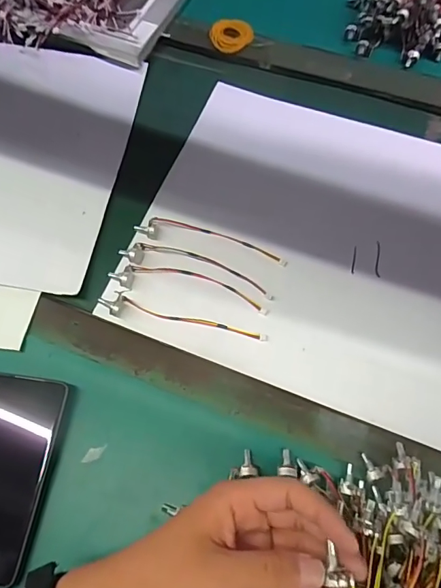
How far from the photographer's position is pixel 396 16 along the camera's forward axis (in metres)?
0.564

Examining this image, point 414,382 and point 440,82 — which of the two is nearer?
point 414,382

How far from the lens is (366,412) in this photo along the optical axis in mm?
407

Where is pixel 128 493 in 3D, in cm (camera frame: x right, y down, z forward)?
(-7.9, 17.1, 37.3)

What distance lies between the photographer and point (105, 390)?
410 mm

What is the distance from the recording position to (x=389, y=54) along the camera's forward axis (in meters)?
0.583

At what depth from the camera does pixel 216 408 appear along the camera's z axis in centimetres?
39.7

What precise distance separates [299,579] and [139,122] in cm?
52.4

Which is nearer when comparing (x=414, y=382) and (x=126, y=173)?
(x=414, y=382)

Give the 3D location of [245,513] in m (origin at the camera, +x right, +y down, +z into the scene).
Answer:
(0.016, 0.140, 0.277)

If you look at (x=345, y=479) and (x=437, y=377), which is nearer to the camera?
(x=345, y=479)

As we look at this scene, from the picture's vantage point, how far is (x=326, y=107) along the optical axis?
574 mm

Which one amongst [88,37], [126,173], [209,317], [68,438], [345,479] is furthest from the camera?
[88,37]

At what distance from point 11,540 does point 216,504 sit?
0.196 m

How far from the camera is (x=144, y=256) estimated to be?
1.570 ft

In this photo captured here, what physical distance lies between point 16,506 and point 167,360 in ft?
0.573

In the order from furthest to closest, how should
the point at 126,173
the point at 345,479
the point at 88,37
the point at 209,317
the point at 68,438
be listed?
the point at 88,37, the point at 126,173, the point at 209,317, the point at 68,438, the point at 345,479

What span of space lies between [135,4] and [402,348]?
2.031 feet

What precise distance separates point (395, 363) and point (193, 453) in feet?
0.707

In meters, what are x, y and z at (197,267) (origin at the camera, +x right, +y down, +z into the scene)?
(-0.025, -0.029, 0.469)

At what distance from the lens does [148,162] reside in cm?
53.7

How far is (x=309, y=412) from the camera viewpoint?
1.307ft

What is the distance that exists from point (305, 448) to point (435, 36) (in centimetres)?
54.5
